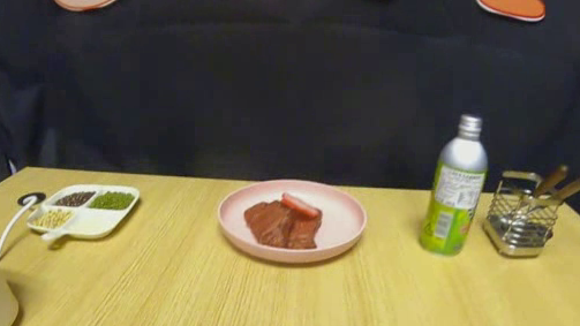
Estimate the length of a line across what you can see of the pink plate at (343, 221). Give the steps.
True span: about 20.2 cm
Opposite edges: (219, 221), (366, 221)
Span in the image = 366 - 219 = 147 px
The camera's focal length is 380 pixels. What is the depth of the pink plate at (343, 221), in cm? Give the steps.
Distance from the camera = focal length * true span / span in the image = 380 * 20.2 / 147 = 52.2 cm
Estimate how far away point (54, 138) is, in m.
0.907
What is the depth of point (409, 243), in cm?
48.0
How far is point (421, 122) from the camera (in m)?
0.665
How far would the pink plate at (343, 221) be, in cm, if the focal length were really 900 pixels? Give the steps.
Distance from the camera = focal length * true span / span in the image = 900 * 20.2 / 147 = 123.7 cm
